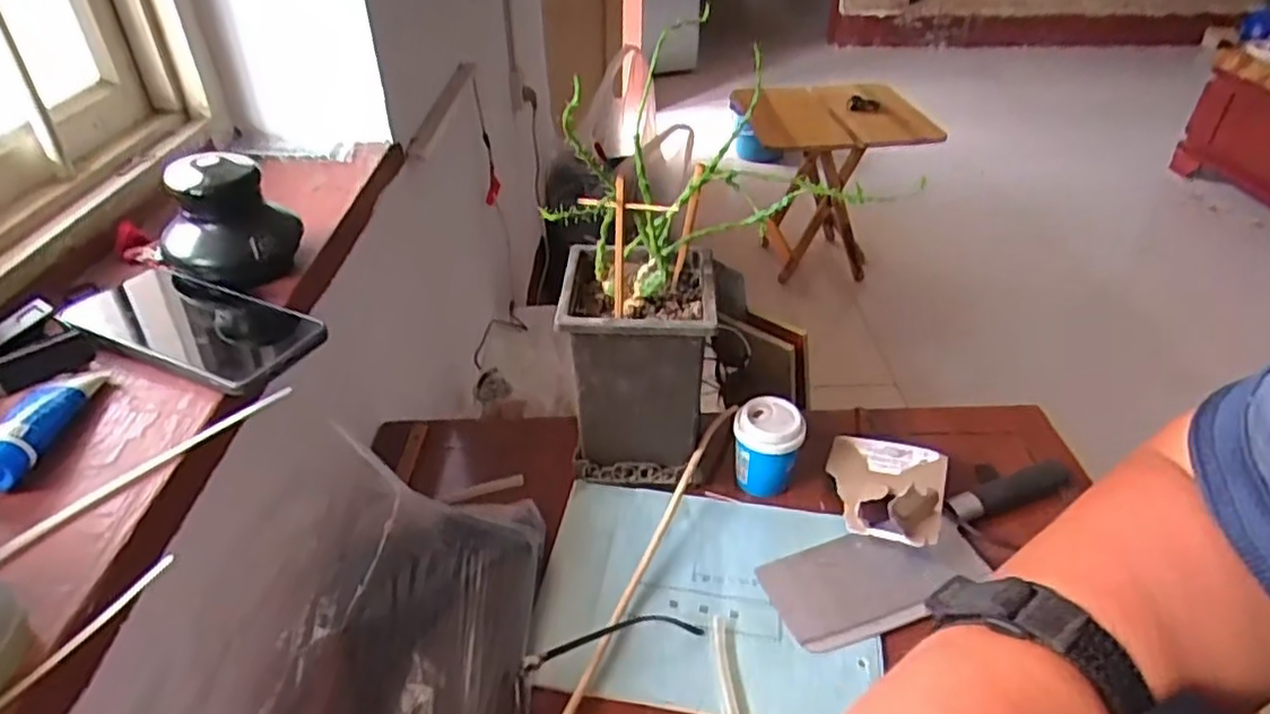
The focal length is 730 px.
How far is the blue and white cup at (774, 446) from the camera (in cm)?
64.9
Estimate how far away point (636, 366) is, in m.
0.584
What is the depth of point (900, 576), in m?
0.577
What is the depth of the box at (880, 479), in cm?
62.6
